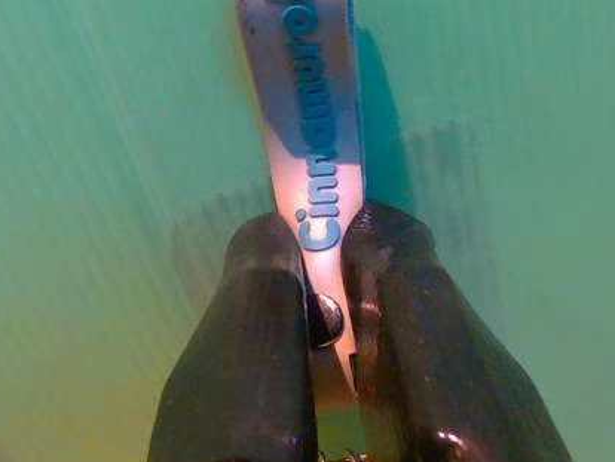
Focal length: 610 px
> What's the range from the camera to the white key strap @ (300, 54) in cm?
8.1
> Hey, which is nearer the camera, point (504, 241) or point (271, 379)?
point (271, 379)
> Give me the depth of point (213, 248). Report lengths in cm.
8.8
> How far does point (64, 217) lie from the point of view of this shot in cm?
8.7
